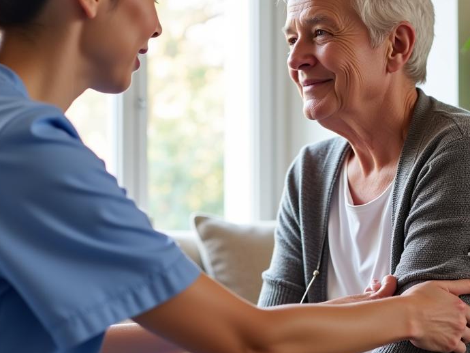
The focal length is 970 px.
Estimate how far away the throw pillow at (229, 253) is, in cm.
306.8
